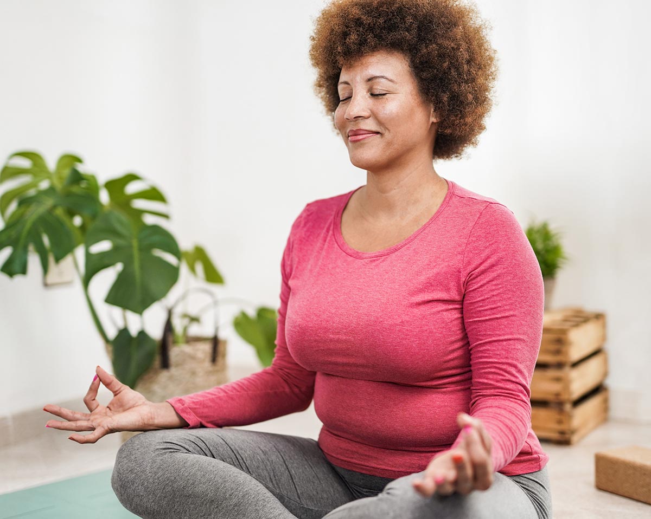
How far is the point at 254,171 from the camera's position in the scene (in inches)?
127

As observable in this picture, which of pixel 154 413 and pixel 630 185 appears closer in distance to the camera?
pixel 154 413

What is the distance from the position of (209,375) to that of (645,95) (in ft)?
5.51

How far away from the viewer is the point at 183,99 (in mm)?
3240

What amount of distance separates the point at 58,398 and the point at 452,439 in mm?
1770

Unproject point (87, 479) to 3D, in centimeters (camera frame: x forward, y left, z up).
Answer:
(201, 63, -58)

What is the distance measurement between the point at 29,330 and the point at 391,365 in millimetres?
1656

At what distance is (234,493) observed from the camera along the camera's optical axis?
113 cm

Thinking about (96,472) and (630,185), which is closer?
(96,472)

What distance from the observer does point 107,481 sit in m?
2.01

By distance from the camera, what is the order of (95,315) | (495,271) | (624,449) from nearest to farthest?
(495,271) < (624,449) < (95,315)

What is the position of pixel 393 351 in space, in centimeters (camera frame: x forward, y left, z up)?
(117, -10, -14)

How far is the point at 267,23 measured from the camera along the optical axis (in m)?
3.16

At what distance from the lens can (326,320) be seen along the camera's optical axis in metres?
1.25

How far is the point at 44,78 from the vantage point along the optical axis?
2.52 m

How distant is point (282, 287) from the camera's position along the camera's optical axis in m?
1.50

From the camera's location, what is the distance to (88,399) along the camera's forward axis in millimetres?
1302

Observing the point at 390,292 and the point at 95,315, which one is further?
the point at 95,315

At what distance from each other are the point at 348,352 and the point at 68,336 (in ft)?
5.47

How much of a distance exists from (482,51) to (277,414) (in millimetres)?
771

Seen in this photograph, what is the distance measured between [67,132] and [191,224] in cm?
79

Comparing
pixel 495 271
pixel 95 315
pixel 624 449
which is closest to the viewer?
pixel 495 271

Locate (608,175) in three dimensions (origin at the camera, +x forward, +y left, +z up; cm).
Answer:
(261, -96, 29)
